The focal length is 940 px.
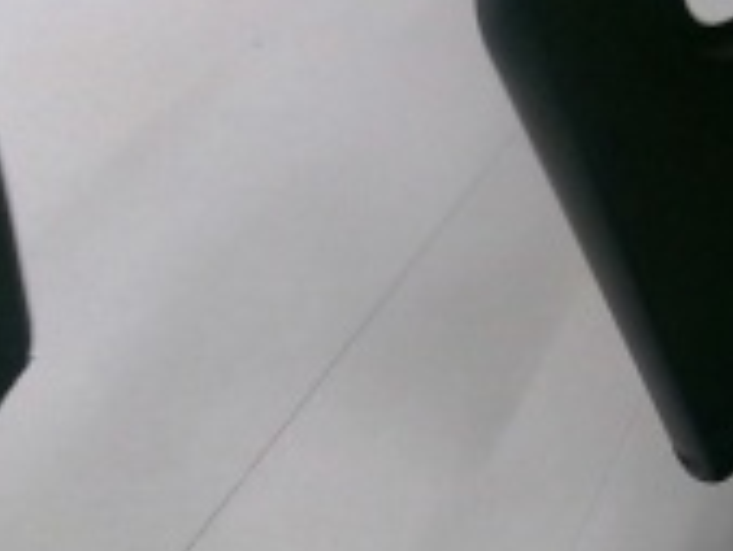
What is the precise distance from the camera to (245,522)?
0.269 m

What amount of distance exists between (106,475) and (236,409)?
0.136 feet

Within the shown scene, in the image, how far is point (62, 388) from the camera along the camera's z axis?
0.934ft

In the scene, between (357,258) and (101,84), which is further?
(101,84)

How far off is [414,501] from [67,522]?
0.097 meters

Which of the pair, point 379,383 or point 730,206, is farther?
point 379,383

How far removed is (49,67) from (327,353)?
161mm

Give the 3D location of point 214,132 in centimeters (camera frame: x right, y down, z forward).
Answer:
(-5.6, -5.4, 35.8)

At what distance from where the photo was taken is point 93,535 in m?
0.260

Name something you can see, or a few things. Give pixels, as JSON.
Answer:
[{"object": "case", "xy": [717, 167]}]

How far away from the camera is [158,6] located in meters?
0.396

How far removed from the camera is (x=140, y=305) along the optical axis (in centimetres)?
30.6

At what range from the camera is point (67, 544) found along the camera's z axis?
258 mm

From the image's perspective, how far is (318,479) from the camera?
280 millimetres

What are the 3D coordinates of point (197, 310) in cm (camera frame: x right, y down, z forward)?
(-5.4, 1.1, 30.9)

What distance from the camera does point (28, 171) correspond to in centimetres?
33.3

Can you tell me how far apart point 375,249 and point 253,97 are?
0.280 ft

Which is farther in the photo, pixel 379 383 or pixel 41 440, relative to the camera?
pixel 379 383
